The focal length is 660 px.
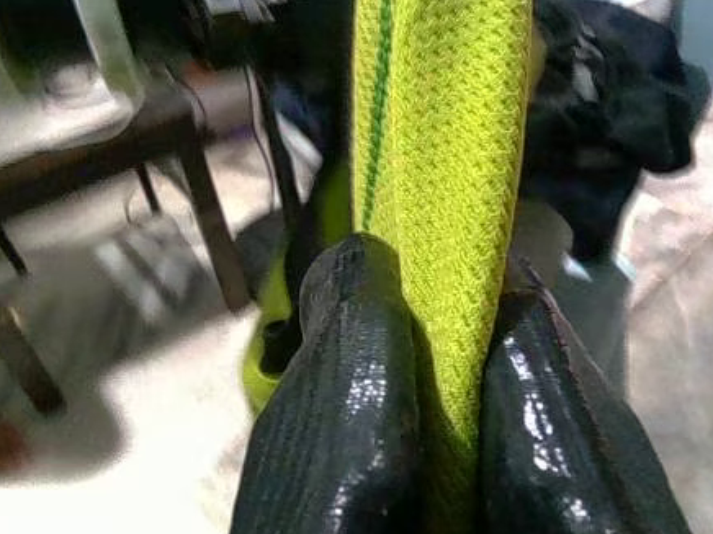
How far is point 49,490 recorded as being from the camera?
3.377ft

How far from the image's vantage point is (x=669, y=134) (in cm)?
55.1

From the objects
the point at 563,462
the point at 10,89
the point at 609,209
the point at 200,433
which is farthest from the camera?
the point at 200,433

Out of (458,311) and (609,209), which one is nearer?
(458,311)

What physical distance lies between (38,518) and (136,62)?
100.2 cm

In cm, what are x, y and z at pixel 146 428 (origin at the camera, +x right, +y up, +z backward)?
(-33.8, -25.9, -109.0)

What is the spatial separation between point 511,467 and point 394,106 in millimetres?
42

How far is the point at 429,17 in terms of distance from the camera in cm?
6.9

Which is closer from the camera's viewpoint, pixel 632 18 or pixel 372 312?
pixel 372 312

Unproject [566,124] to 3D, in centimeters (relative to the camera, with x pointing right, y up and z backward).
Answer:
(16.2, 11.0, -49.8)

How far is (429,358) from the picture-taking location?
0.069m

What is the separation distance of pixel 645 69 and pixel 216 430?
0.816 meters

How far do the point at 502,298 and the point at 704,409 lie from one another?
1.090 m

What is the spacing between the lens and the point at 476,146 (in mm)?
68

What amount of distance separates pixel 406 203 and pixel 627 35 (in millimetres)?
619

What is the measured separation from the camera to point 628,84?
0.566m

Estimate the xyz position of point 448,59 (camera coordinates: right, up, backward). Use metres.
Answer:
(0.010, 0.022, -0.069)

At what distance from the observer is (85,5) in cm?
16.7

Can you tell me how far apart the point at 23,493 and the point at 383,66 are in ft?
3.711

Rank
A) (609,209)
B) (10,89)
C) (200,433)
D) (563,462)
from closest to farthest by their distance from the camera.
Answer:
(563,462) < (10,89) < (609,209) < (200,433)

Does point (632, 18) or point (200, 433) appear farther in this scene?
point (200, 433)

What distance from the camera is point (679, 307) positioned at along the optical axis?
1.147m

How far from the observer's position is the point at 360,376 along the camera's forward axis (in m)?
0.061
